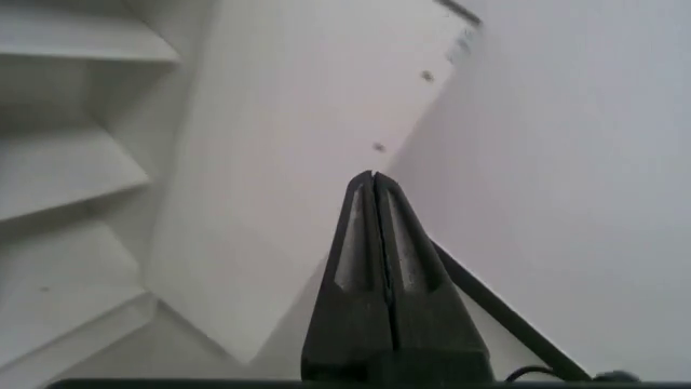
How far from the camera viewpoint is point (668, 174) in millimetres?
525

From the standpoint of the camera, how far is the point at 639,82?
1.604 ft

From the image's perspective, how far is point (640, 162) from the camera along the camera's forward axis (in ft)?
1.71

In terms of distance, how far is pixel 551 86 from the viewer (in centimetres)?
52.5

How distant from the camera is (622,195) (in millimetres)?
532

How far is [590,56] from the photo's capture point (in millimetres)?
494
